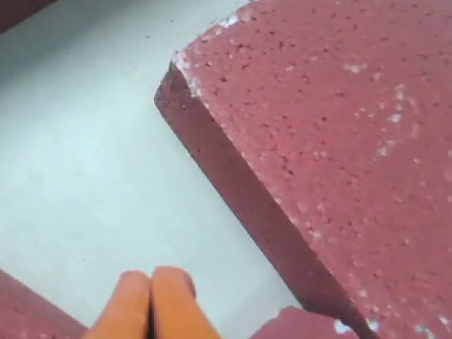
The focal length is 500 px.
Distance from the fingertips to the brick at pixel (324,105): 11 centimeters.
